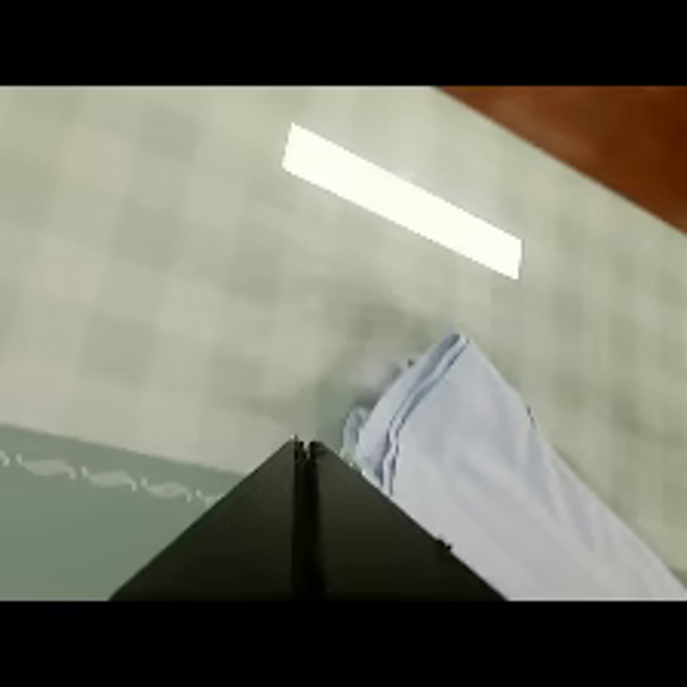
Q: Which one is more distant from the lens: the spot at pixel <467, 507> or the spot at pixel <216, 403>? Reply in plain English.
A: I'd go with the spot at pixel <467, 507>.
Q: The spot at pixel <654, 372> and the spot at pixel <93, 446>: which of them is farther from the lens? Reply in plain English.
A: The spot at pixel <654, 372> is the farther one.
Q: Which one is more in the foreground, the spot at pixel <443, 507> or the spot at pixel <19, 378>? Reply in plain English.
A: The spot at pixel <19, 378>.
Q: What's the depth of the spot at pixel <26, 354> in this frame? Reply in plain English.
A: The spot at pixel <26, 354> sits about 403 millimeters away.
